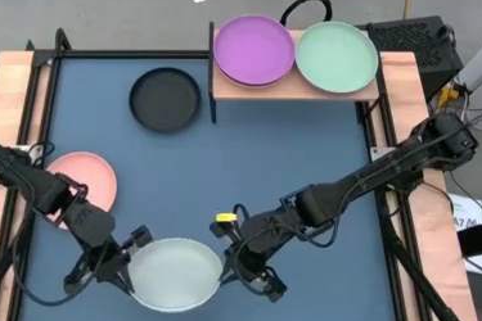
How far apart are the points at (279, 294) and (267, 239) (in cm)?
14.0
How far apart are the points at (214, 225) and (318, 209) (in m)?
0.196
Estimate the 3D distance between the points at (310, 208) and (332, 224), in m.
0.043
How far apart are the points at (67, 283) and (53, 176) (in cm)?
19.6
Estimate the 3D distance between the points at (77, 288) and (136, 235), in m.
0.136
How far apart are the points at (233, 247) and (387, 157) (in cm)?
31.5
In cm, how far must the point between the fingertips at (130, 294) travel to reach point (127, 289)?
1.2
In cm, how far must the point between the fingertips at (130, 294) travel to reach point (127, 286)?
2.3
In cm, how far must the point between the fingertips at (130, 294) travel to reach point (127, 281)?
3.3
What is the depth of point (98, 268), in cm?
68.8
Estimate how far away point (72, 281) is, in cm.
73.4
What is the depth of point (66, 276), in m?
0.759
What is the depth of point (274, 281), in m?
0.738
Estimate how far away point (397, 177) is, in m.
0.883
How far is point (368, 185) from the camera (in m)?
0.666
